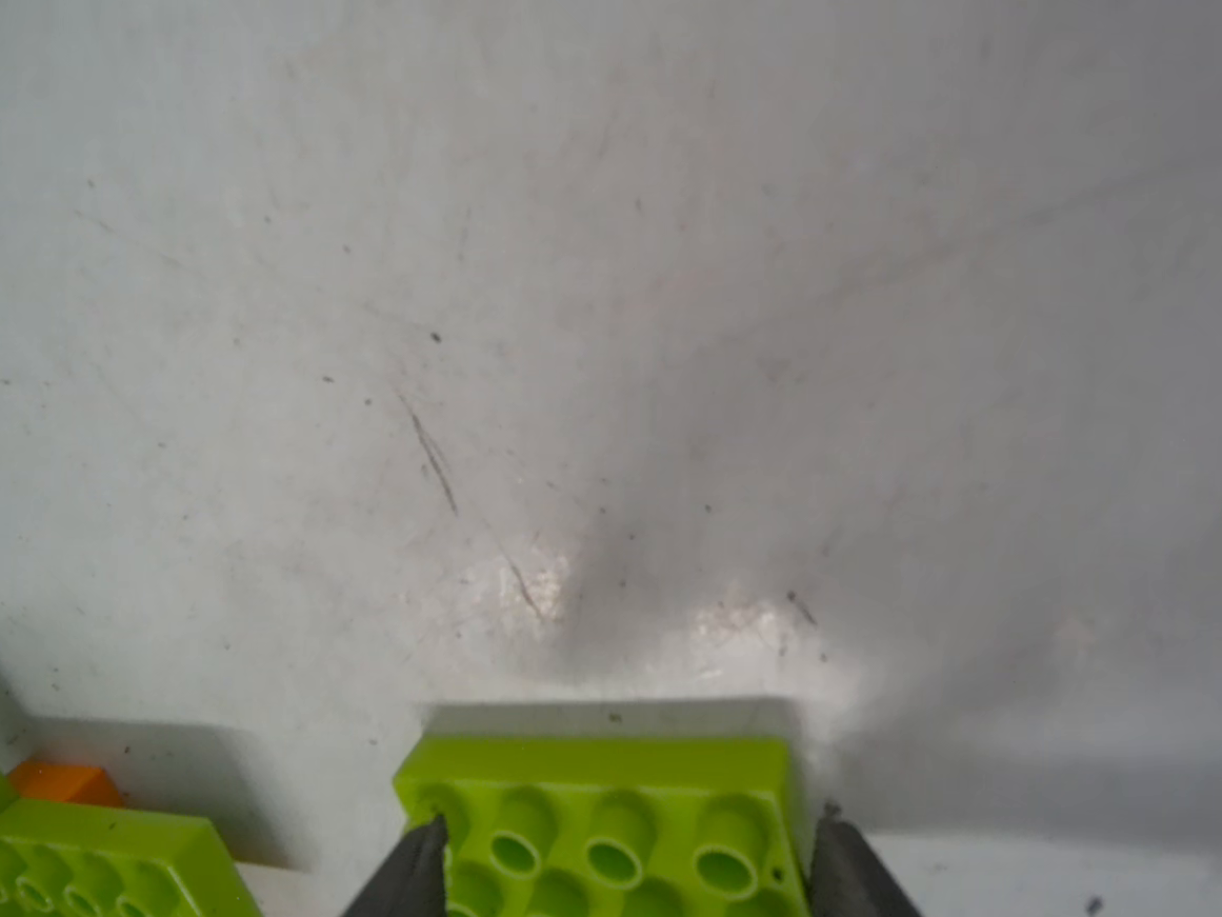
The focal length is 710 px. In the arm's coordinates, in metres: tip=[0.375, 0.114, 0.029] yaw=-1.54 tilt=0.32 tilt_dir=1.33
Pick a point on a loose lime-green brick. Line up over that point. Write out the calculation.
Loose lime-green brick: pixel (632, 771)
Where the gripper would land: (645, 854)
Gap right in the picture ≈ -0.004 m
Gap up in the picture ≈ 0.008 m
Picture right, in the arm's axes = (cos(yaw), sin(yaw)) = (cos(-1.54), sin(-1.54)) = (0.031, -1.000)
Picture up, in the arm's axes = (-sin(yaw), cos(yaw)) = (1.000, 0.031)
Move = gap right × picture right + gap up × picture up = -0.004 × (0.031, -1.000) + 0.008 × (1.000, 0.031) = (0.008, 0.004) m
New position = tip + move = (0.375, 0.114) + (0.008, 0.004) = (0.383, 0.118) m
Distance to move = √(0.008² + 0.004²) = 0.009 m
Lined up already (within 0.02 m)? 0.009 < 0.02, so yes
